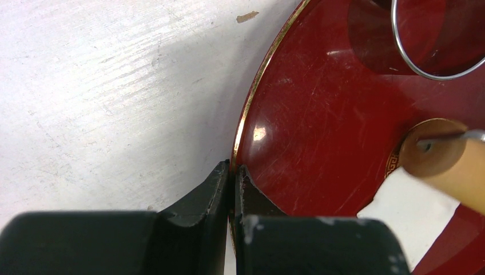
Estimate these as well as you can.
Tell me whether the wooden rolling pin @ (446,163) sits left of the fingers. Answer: Nope
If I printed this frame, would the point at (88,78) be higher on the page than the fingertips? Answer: Yep
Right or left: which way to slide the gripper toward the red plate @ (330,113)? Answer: Right
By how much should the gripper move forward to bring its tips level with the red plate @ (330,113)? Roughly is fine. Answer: 0.03 m
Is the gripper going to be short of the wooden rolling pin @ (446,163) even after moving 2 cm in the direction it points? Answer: Nope
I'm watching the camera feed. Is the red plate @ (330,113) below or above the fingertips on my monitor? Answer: Above
